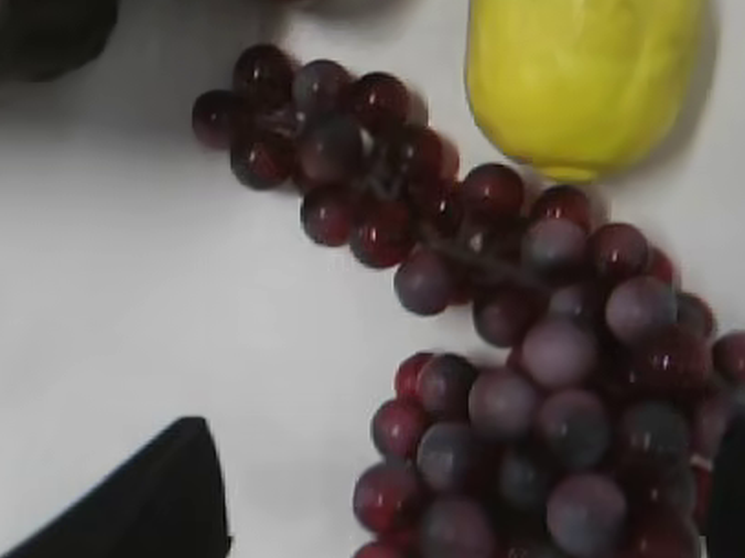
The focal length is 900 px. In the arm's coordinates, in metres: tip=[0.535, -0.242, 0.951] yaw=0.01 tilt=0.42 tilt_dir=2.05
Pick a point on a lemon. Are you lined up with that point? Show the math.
Lemon: pixel (584, 26)
Where the gripper would land: (542, 377)
Offset right in the image ≈ 0.009 m
Offset up in the image ≈ 0.086 m
Image right, in the arm's axes = (cos(yaw), sin(yaw)) = (cos(0.01), sin(0.01)) = (1.000, 0.010)
Image up, in the arm's axes = (-sin(yaw), cos(yaw)) = (-0.010, 1.000)
Move = offset right · image right + offset up · image up = 0.009 · (1.000, 0.010) + 0.086 · (-0.010, 1.000) = (0.008, 0.086) m
Goal = tip + move = (0.535, -0.242) + (0.008, 0.086) = (0.543, -0.156) m
Length of the move = √(0.008² + 0.086²) = 0.086 m
Lined up (within 0.02 m)? 0.086 ≥ 0.02, so no
